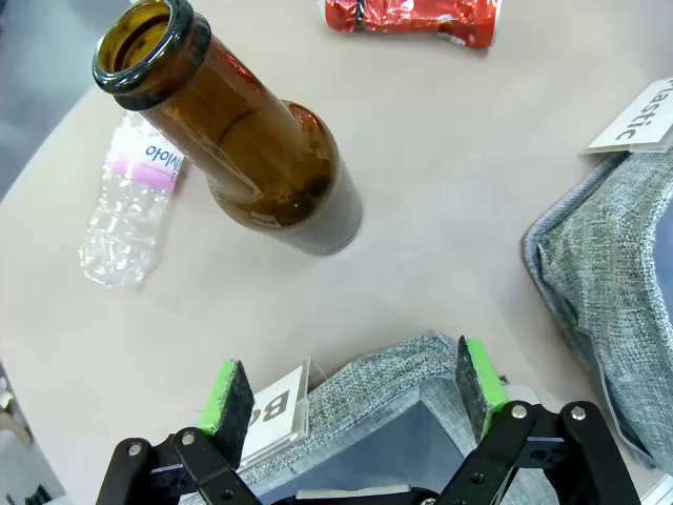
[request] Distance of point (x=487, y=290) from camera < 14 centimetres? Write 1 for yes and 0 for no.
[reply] 0
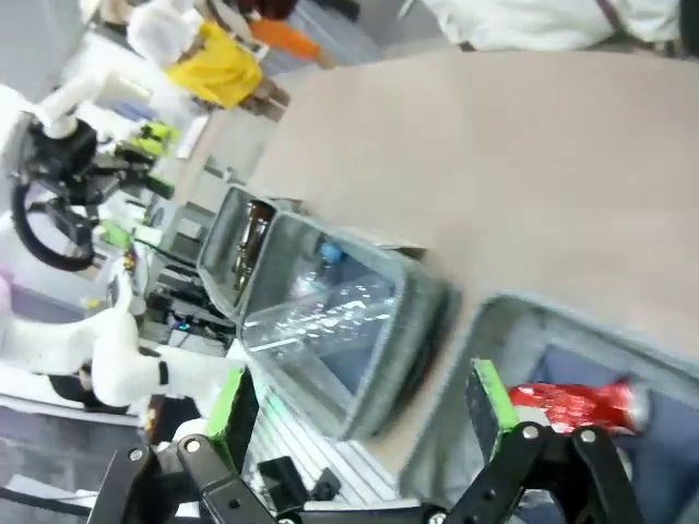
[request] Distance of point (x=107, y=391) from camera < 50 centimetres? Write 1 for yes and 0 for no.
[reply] 0
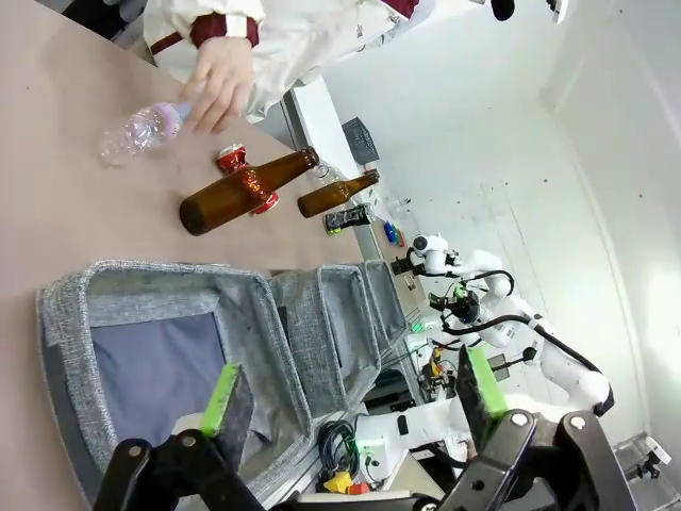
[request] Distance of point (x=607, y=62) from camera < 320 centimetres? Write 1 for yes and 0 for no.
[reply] 1
